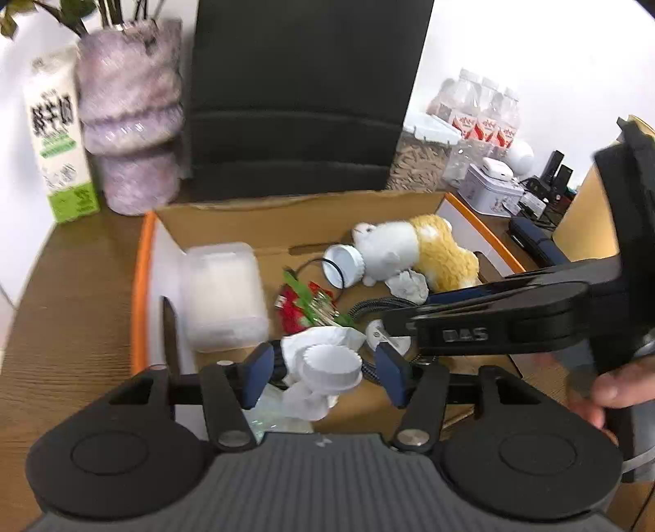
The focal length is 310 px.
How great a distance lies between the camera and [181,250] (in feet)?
0.886

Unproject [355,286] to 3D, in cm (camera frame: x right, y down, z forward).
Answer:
(3.0, 1.3, 30.1)

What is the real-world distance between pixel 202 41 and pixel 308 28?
0.108 meters

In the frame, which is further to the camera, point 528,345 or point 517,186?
point 517,186

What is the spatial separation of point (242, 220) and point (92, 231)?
0.219 m

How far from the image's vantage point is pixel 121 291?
9.89 inches

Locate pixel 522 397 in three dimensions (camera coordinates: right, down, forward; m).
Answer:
(0.058, 0.037, 0.071)

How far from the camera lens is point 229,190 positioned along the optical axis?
0.349 m

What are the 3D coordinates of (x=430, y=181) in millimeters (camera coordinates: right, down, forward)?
(161, -141, 435)

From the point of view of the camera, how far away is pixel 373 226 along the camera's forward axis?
0.307m

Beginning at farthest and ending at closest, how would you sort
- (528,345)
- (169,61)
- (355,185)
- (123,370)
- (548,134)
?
(548,134) → (355,185) → (169,61) → (123,370) → (528,345)

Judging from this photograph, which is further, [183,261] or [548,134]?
[548,134]

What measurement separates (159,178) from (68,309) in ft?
0.621

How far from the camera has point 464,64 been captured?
0.388 meters

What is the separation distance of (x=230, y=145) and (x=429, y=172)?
284 mm

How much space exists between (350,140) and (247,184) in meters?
0.136

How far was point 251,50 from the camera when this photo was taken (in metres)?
0.242

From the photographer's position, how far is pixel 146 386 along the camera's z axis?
3.05 inches

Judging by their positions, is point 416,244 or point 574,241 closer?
point 416,244

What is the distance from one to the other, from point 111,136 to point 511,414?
14.69 inches

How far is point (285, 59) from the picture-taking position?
0.259 metres

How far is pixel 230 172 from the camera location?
33.4 cm

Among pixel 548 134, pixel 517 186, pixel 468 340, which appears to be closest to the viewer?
pixel 468 340
